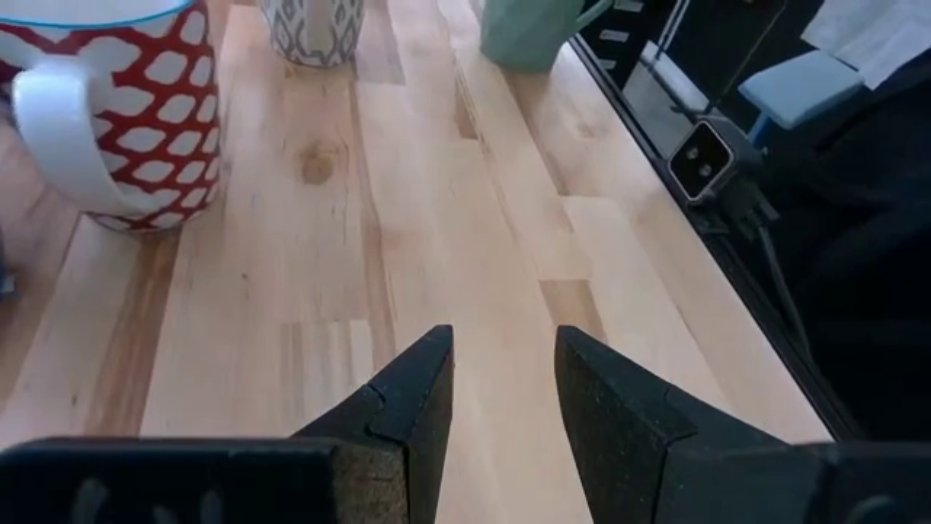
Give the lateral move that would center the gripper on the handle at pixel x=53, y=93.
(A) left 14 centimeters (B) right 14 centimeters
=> (A)
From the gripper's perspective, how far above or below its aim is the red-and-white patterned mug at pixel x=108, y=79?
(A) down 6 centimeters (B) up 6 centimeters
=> (B)
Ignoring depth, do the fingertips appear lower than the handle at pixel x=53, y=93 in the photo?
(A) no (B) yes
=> (B)
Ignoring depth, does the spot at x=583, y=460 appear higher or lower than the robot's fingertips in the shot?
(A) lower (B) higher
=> (A)
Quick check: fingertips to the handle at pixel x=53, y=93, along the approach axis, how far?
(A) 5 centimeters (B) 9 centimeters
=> (A)
